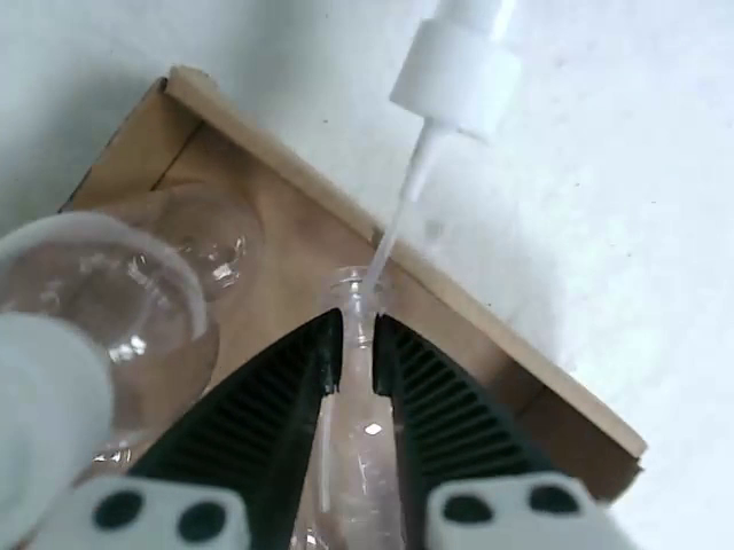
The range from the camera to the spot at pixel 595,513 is 7.5cm.
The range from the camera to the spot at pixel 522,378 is 20.3cm.
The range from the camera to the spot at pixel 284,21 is 17.1cm.
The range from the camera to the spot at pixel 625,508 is 21.4cm.
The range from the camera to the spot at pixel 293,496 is 10.1cm.
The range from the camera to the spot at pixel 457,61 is 12.2cm.
